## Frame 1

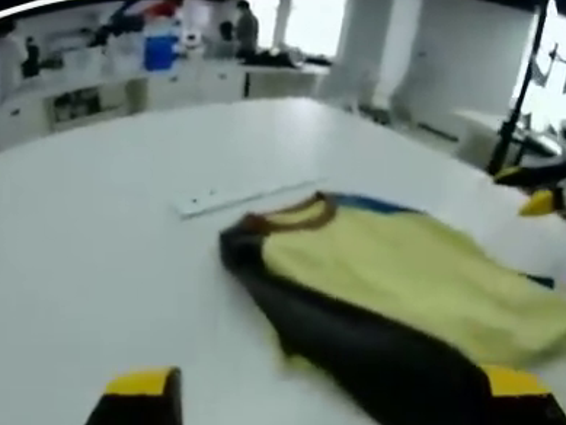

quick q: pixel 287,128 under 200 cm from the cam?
yes

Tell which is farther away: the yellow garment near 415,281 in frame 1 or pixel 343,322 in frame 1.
the yellow garment near 415,281 in frame 1

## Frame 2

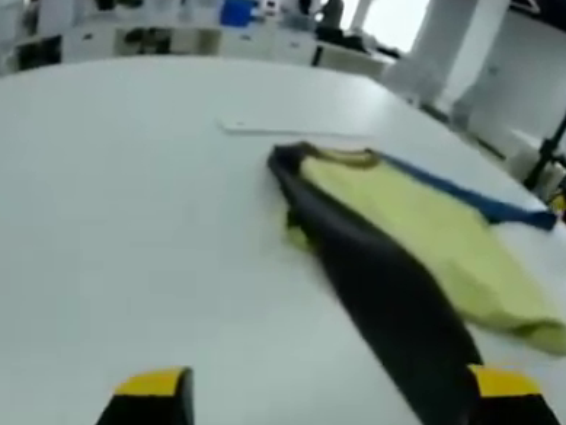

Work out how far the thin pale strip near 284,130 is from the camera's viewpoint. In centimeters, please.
roughly 49.6 cm

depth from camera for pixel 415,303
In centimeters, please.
roughly 23.0 cm

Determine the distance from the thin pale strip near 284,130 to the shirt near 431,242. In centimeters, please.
roughly 29.5 cm

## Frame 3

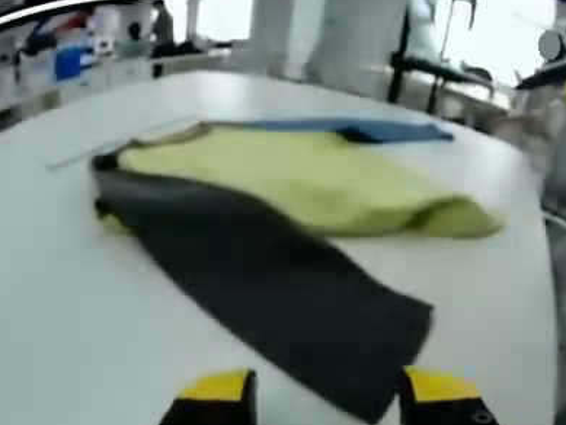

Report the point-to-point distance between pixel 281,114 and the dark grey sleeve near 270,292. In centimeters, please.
roughly 43.4 cm

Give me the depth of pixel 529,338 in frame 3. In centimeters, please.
roughly 14.7 cm

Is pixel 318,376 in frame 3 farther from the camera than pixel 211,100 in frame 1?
no

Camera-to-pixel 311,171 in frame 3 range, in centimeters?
roughly 32.5 cm

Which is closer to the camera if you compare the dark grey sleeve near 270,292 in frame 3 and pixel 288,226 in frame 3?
the dark grey sleeve near 270,292 in frame 3

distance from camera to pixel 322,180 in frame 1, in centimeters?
roughly 51.5 cm

